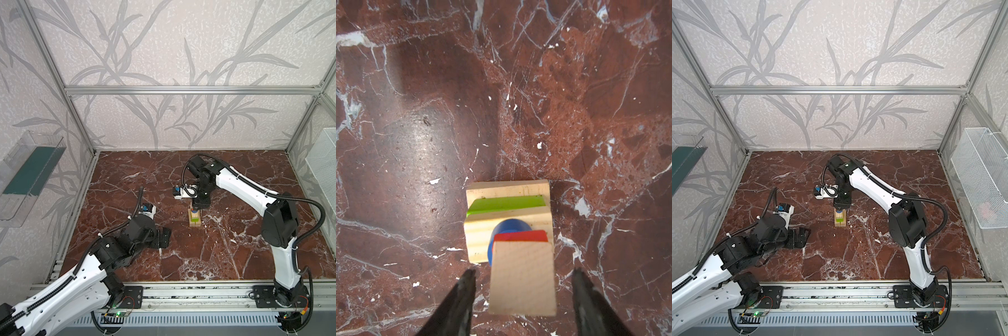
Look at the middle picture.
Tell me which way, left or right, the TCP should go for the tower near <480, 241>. left
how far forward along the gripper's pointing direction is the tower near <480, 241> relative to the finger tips 33 millimetres
